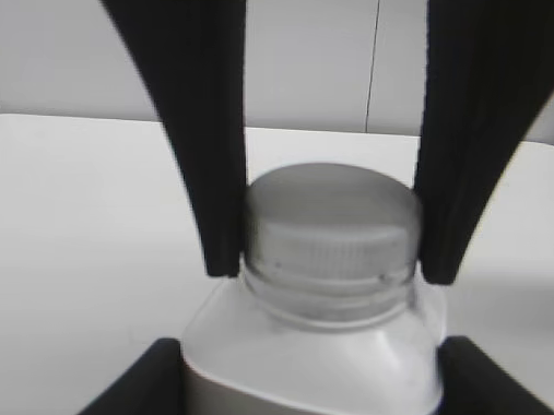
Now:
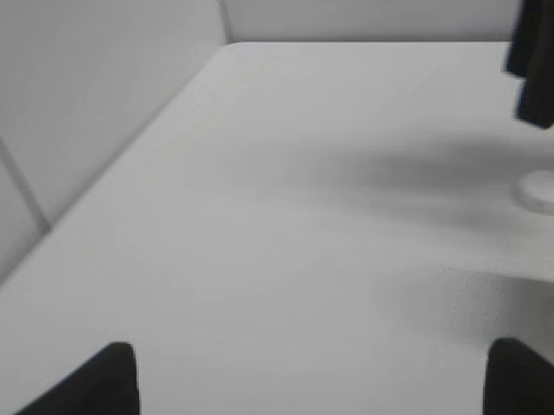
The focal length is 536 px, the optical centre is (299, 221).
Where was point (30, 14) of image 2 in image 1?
out of view
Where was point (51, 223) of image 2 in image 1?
out of view
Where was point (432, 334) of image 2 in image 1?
out of view
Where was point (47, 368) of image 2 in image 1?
out of view
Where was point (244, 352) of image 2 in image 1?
out of view
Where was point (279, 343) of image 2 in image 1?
out of view
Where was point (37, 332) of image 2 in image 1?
out of view
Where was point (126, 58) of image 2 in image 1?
out of view
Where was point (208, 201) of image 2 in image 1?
out of view
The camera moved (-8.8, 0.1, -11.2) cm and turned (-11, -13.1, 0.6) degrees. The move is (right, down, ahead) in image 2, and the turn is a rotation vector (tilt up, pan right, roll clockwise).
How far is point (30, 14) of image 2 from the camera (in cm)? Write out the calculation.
In image 1: out of view, so can't triangulate
Estimated depth ≈ 44.3 cm
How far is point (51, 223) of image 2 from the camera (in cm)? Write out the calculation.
In image 1: out of view, so can't triangulate
Estimated depth ≈ 48.1 cm
